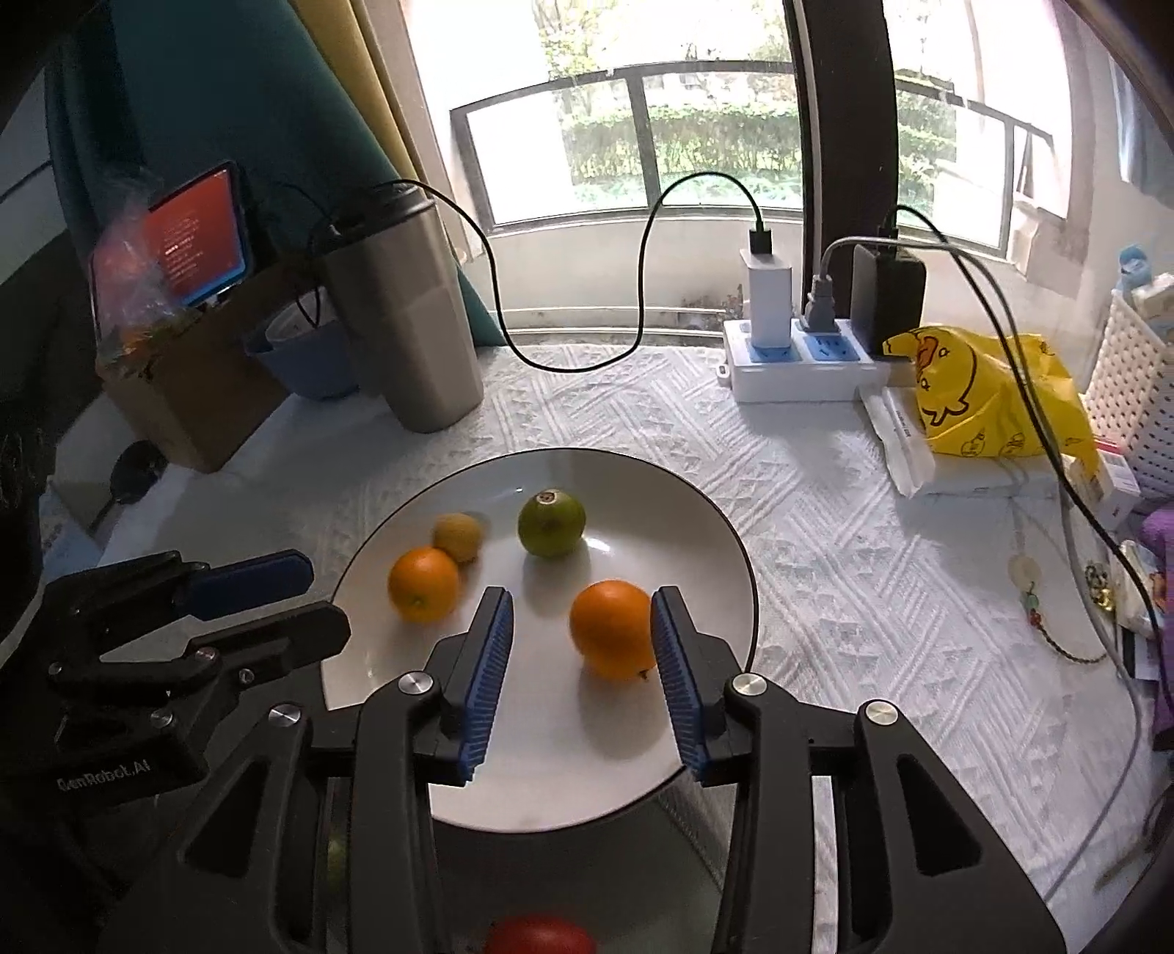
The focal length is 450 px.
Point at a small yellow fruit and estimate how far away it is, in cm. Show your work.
Location: (458, 534)
Edges: (432, 538), (482, 538)
Span in the image = 482 - 432 = 50 px
Real span ≈ 2.4 cm
Distance = focal length × real span / span in the image = 450 × 2.4 / 50 = 21.6 cm
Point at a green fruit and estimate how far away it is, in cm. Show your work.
Location: (552, 521)
Edges: (535, 554), (566, 492)
Span in the image = √((566 - 535)² + (554 - 492)²) = 69 px
Real span ≈ 3.1 cm
Distance = focal length × real span / span in the image = 450 × 3.1 / 69 = 20.2 cm
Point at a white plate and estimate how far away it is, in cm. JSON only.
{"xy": [580, 746], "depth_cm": 14.2}
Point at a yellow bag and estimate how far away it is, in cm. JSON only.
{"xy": [963, 402], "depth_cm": 16.4}
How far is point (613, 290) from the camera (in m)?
1.78
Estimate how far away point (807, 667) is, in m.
0.15
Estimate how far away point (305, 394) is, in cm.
37.3
